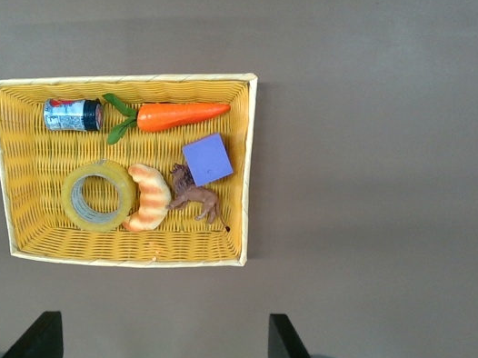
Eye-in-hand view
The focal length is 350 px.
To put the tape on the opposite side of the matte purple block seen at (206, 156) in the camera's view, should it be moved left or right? Right.
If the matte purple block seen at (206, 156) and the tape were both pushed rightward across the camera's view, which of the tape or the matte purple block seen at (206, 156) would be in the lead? The matte purple block.
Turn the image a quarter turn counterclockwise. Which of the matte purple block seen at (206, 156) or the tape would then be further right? The tape.
